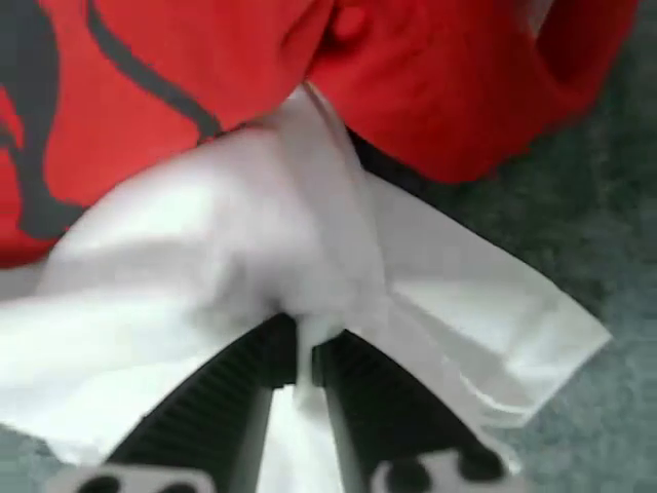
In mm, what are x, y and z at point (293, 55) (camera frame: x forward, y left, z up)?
(91, 7, 37)

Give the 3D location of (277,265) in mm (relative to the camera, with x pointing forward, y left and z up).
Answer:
(111, 12, -4)

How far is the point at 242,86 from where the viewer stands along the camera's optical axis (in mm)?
95

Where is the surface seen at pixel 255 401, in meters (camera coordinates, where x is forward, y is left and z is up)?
(0.098, 0.015, -0.032)

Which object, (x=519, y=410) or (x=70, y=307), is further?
(x=519, y=410)

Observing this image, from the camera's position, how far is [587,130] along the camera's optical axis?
0.12 meters

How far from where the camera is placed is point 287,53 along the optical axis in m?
0.09

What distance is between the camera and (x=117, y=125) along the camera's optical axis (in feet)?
0.34

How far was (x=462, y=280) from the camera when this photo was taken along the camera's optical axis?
0.14 m

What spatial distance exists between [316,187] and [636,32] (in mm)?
86

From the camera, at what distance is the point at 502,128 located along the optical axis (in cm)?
10.7

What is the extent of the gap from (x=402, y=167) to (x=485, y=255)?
0.03 meters

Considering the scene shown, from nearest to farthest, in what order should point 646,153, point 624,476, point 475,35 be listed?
point 475,35 < point 646,153 < point 624,476

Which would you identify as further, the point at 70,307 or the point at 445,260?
the point at 445,260

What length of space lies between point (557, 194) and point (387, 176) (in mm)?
46

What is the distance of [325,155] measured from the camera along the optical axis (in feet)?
0.36

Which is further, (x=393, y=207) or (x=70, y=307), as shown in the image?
(x=393, y=207)

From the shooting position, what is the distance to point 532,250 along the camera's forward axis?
0.13m

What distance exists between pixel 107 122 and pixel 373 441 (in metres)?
0.09

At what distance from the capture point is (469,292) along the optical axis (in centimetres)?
13.6

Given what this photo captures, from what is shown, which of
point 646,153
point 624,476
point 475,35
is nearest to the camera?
point 475,35

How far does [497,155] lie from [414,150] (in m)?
0.02

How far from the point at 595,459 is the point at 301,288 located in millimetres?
105
